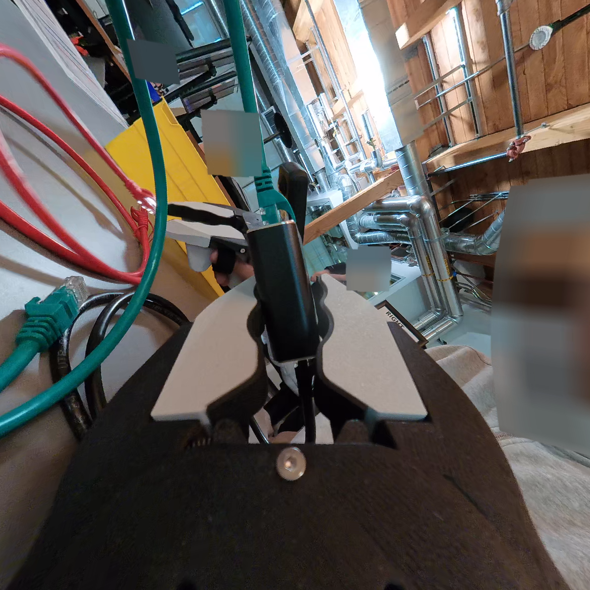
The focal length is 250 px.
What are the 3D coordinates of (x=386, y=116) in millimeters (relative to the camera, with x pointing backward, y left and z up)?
(-2419, -893, 1740)

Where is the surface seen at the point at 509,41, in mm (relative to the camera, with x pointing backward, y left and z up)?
(-1558, -1347, 1597)

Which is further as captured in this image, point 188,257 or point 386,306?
point 386,306

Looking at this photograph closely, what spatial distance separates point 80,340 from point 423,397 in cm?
15.4

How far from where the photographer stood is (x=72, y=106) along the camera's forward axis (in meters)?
0.314

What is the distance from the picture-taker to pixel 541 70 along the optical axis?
6.299ft

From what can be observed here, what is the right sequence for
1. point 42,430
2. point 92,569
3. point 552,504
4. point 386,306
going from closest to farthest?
point 92,569, point 42,430, point 552,504, point 386,306

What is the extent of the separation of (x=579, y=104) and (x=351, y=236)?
112.91 inches

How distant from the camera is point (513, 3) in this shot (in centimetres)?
185.2

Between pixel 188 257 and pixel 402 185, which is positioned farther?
pixel 402 185

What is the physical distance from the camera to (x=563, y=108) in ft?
6.346

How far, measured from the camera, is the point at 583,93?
180.4cm

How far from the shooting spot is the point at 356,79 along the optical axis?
358.7 centimetres

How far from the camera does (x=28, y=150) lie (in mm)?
176

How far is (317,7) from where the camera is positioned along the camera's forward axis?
3418 millimetres

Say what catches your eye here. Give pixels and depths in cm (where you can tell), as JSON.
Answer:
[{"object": "black switch", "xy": [281, 287], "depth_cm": 10.4}, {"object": "green cord", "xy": [268, 198]}]

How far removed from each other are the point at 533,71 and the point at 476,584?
323.9 centimetres

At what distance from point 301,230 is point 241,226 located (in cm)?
7.9
